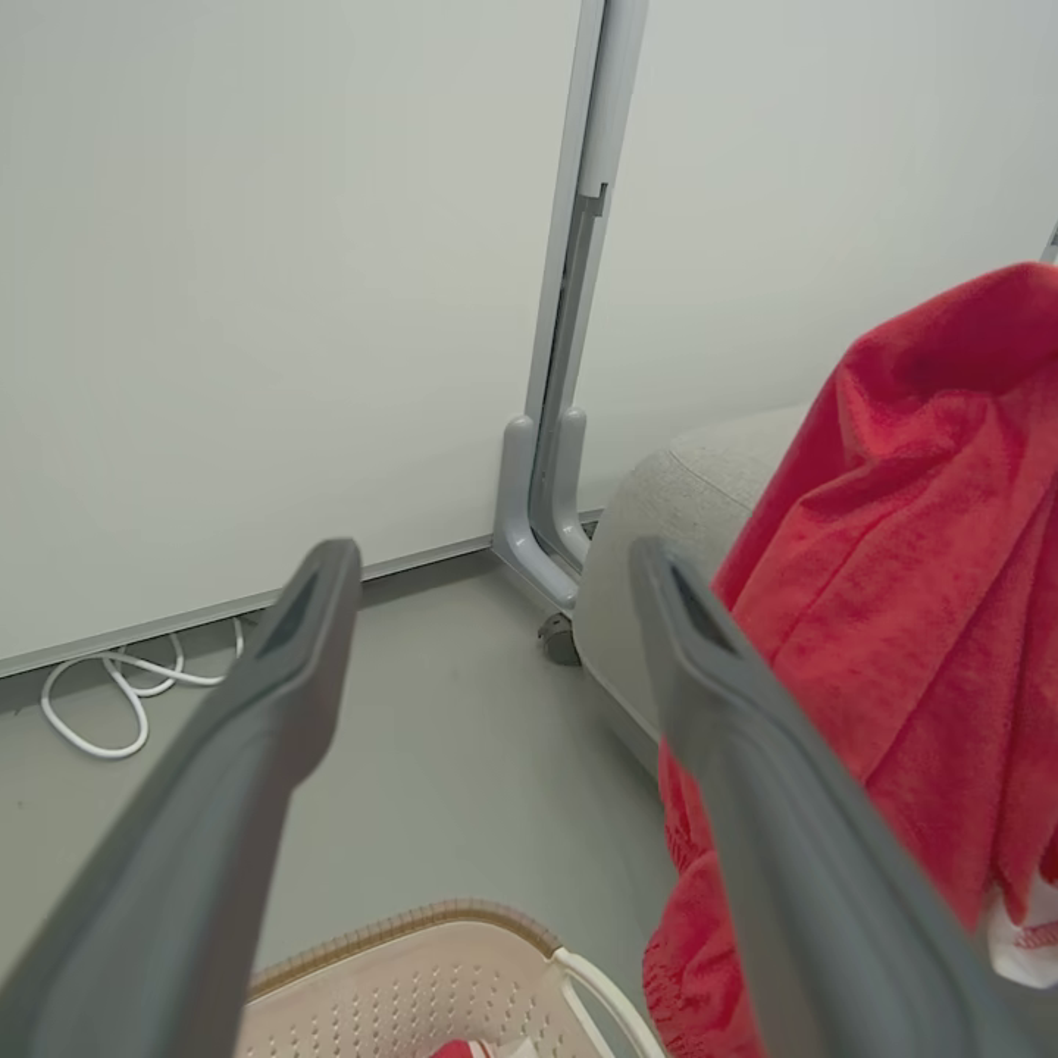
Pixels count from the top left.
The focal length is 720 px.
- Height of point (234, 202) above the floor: 47.7 centimeters
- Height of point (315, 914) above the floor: 0.0 centimeters
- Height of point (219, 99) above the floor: 55.1 centimeters
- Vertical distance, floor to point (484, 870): 0.0 centimeters
